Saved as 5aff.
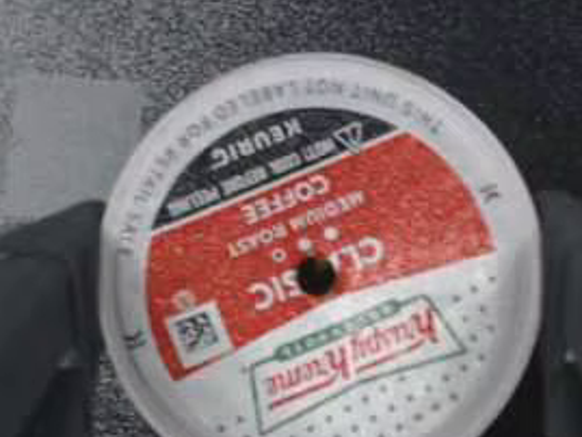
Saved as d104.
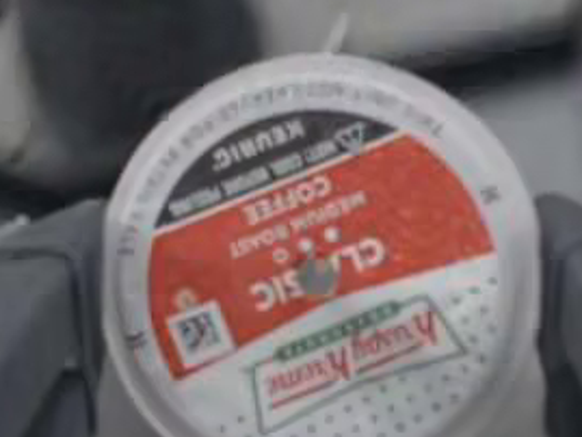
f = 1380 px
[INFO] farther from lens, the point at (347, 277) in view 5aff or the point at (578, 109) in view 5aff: The point at (578, 109) in view 5aff
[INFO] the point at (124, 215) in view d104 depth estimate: 12 centimeters
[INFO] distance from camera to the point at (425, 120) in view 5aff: 14 centimeters
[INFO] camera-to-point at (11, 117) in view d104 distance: 68 centimeters
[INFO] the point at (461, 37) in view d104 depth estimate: 71 centimeters
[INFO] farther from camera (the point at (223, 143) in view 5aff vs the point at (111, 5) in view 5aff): The point at (111, 5) in view 5aff
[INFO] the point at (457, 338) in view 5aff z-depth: 14 centimeters
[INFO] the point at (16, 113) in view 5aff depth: 20 centimeters
